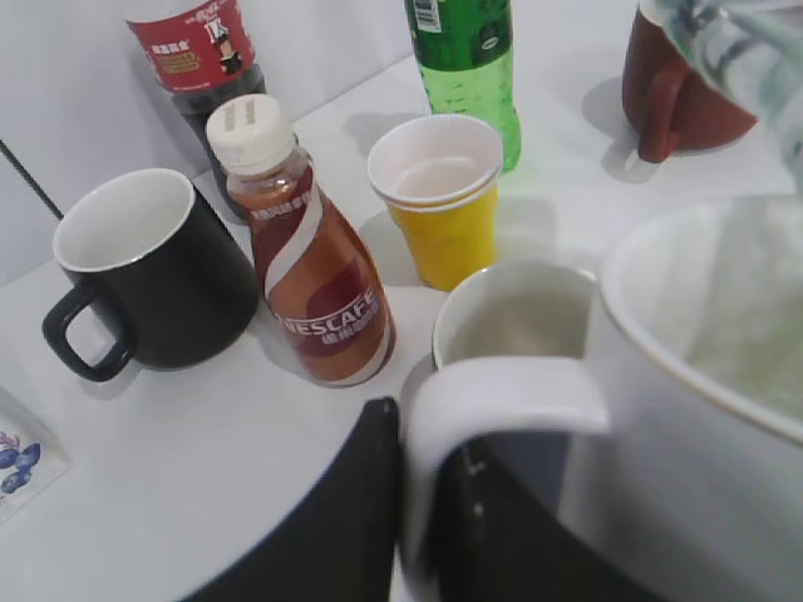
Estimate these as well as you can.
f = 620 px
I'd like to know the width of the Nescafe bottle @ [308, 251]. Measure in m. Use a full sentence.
The width across the Nescafe bottle @ [308, 251] works out to 0.045 meters.

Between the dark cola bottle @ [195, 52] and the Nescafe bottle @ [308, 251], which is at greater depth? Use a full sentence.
Comparing the Nescafe bottle @ [308, 251] and the dark cola bottle @ [195, 52], the more distant object is the dark cola bottle.

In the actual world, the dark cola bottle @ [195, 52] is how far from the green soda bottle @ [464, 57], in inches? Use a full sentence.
Between the dark cola bottle @ [195, 52] and the green soda bottle @ [464, 57], the distance is 5.9 inches.

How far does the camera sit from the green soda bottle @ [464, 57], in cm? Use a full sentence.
From the lens, the green soda bottle @ [464, 57] is about 35.0 centimeters away.

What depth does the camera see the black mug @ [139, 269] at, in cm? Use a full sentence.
In camera coordinates, the black mug @ [139, 269] has a depth of 31.6 centimeters.

